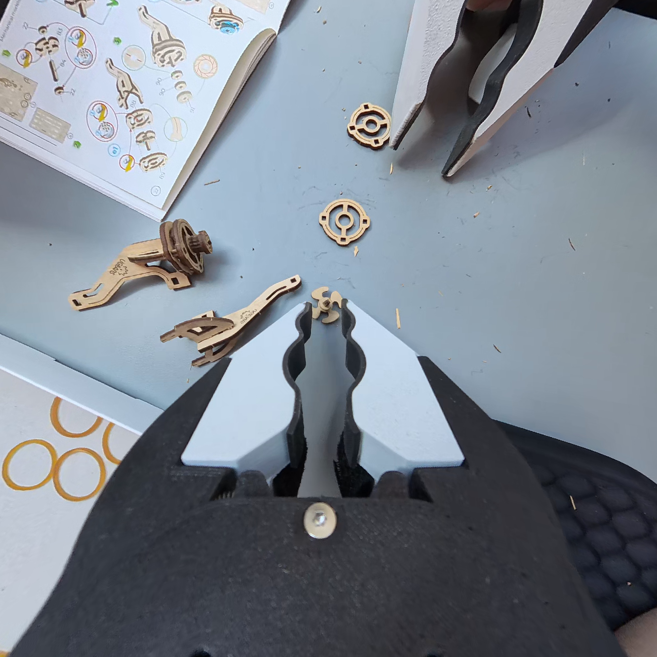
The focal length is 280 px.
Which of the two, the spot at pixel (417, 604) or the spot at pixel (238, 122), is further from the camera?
the spot at pixel (238, 122)

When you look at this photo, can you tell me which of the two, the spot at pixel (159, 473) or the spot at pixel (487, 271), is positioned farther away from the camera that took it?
the spot at pixel (487, 271)

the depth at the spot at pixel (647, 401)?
0.172 metres

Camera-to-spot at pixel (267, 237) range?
0.175 metres

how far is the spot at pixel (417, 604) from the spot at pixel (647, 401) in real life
0.227 metres

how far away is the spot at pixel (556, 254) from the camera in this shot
0.181 metres

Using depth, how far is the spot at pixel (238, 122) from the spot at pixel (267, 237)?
0.081 metres

